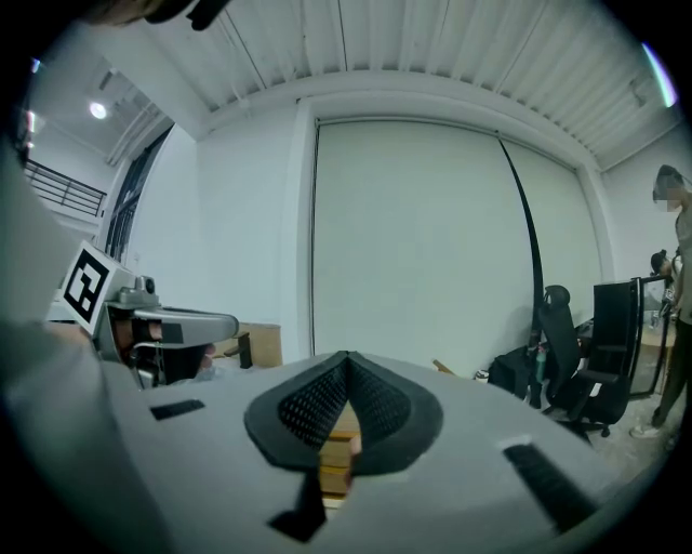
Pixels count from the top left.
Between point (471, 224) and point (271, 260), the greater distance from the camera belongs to point (471, 224).
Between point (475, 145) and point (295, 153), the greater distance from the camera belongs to point (475, 145).
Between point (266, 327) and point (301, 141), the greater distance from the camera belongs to point (301, 141).
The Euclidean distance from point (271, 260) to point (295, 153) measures 70.4 cm.
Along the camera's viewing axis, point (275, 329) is 74.8 cm out.
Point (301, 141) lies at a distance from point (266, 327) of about 116.5 cm.
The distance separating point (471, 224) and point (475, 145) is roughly 86.0 cm.
